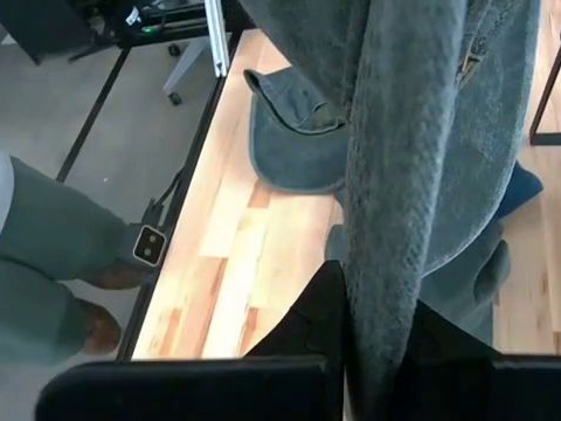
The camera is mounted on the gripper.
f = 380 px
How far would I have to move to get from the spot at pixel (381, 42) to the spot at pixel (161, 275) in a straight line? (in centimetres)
around 49.0 cm
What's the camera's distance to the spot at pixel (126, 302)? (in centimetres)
around 153.7 cm
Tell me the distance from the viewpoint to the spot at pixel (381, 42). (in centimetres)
around 6.2 cm
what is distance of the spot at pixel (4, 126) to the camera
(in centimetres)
around 255.6 cm
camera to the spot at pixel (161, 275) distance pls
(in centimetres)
around 50.8 cm
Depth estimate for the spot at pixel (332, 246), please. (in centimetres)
around 40.6 cm
